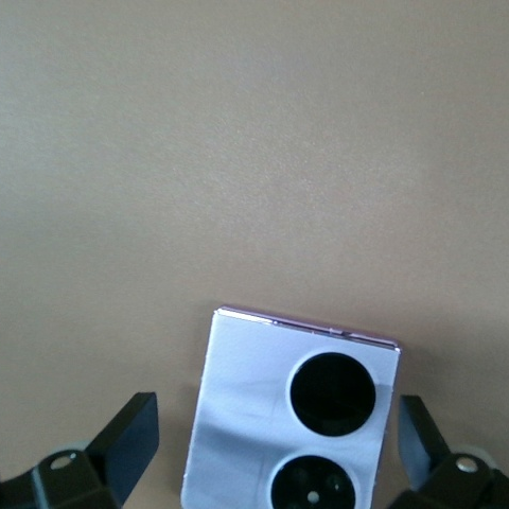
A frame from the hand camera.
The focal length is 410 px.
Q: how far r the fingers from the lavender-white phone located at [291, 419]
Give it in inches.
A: 0.3 in
